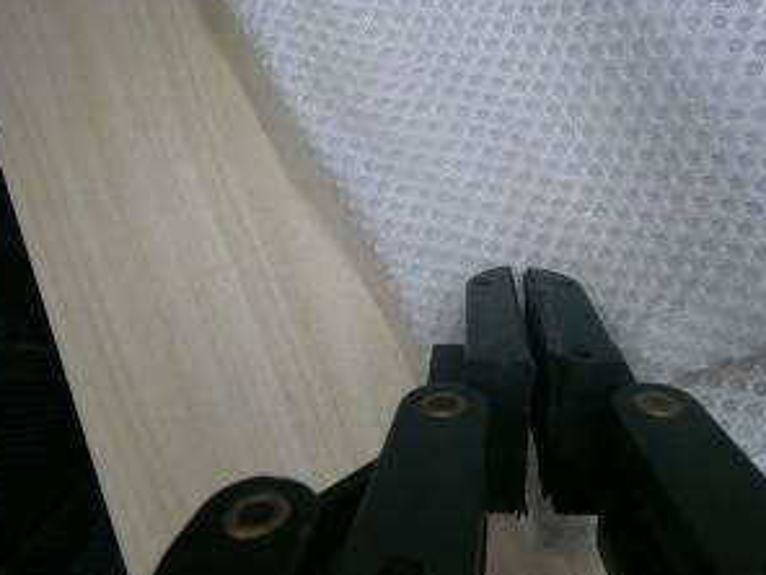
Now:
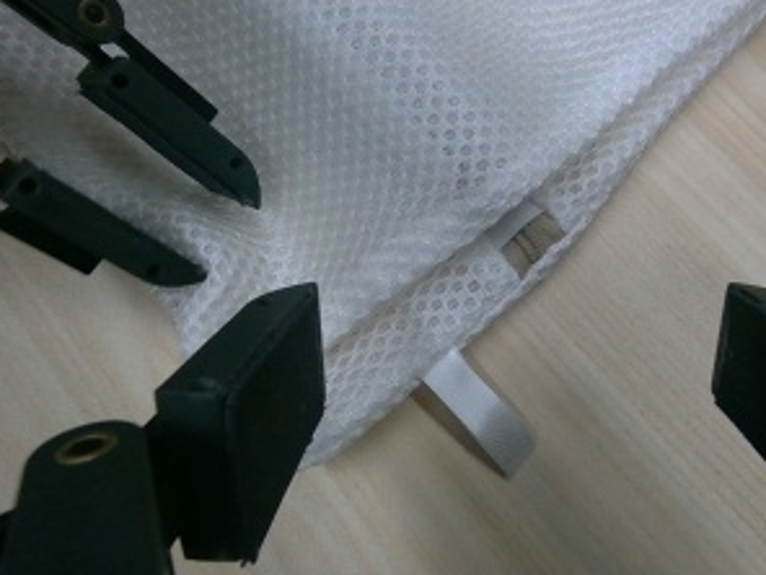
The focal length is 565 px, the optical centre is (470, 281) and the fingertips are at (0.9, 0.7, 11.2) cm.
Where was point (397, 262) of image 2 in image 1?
[734, 333]
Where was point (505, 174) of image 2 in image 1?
out of view
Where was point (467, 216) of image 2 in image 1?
out of view
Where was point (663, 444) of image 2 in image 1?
out of view
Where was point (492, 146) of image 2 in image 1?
out of view
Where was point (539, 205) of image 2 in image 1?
out of view
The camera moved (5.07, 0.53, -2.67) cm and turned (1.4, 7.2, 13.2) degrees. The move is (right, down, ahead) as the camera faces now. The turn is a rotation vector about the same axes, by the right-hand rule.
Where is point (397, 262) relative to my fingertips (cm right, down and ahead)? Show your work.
Same point in image 1: (734, 333)
Lens distortion: small
Corrected for the turn = (734, 333) rotated by (-1.4, -7.2, -13.2) degrees = (659, 293)
Shift in x = 659 - 397 = 262 px
Pixels from centre = 659 - 470 = 189 px
Depth = (focal length * move right - pixels from centre * move ahead) / shift = (565 * 5.07 - 189 * (-2.67)) / 262 = (2864.55 - (-504.63)) / 262 = 3369.18 / 262 = 12.9 cm
Right of the camera = (x - centre x) * depth / focal length = (397 - 470) * 12.9 / 565 = -1.7 cm
Down from the camera = (y - centre y) * depth / focal length = (262 - 281) * 12.9 / 565 = -0.4 cm
From the fingertips = (right, down, depth) - fingertips = (-1.7, -0.4, 12.9) - (0.9, 0.7, 11.2) = (-2.6, -1.1, 1.7) cm
Between the fingers? no
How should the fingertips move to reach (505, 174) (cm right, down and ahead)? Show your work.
Same point in image 1: out of view, so can't triangulate
Depth ~ 13.0 cm
Right of the camera = (x - centre x) * depth / focal length = (505 - 470) * 13.0 / 565 = 0.8 cm
Down from the camera = (y - centre y) * depth / focal length = (174 - 281) * 13.0 / 565 = -2.5 cm
From the fingertips = (right, down, depth) - fingertips = (0.8, -2.5, 13.0) - (0.9, 0.7, 11.2) = (-0.1, -3.2, 1.8) cm
Between the fingers? no
